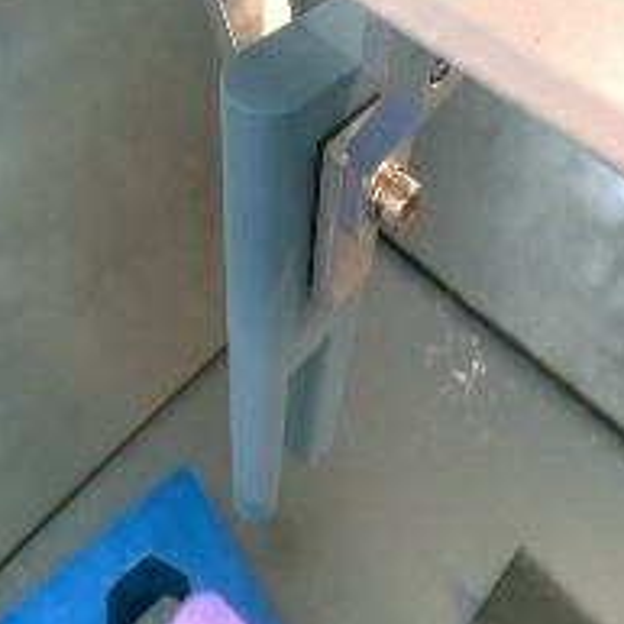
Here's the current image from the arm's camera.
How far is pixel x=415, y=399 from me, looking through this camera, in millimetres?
358 millimetres.

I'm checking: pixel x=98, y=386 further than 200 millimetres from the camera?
Yep.

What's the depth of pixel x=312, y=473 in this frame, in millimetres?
325 millimetres.

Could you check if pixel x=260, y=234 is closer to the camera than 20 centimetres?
Yep.

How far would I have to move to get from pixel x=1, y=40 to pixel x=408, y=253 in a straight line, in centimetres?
30.0 centimetres.

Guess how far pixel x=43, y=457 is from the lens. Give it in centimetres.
28.8 centimetres.

